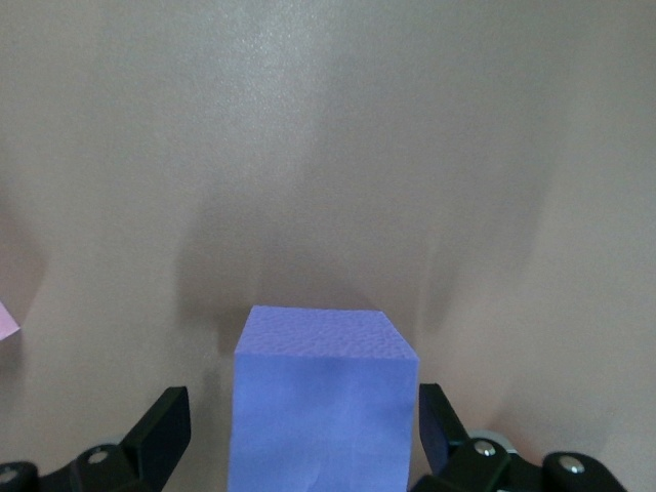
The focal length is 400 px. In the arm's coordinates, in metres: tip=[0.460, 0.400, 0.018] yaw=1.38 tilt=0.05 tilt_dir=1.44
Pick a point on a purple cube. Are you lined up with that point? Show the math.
Purple cube: pixel (323, 400)
Spot straight below the gripper: (304, 391)
Error right in the picture ≈ 0.006 m
Error up in the picture ≈ 0.017 m (as if seen from straight overhead; perspective puts the point's pixel below the landing spot)
Picture right, in the arm's axes = (cos(yaw), sin(yaw)) = (cos(1.38), sin(1.38)) = (0.190, 0.982)
Picture up, in the arm's axes = (-sin(yaw), cos(yaw)) = (-0.982, 0.190)
Move = error right * picture right + error up * picture up = 0.006 * (0.190, 0.982) + 0.017 * (-0.982, 0.190) = (-0.016, 0.009) m
New position = tip + move = (0.460, 0.400) + (-0.016, 0.009) = (0.444, 0.409) m
Distance to move = sqrt((-0.016)^2 + 0.009^2) = 0.018 m
Lined up (within 0.02 m)? 0.018 < 0.02, so yes
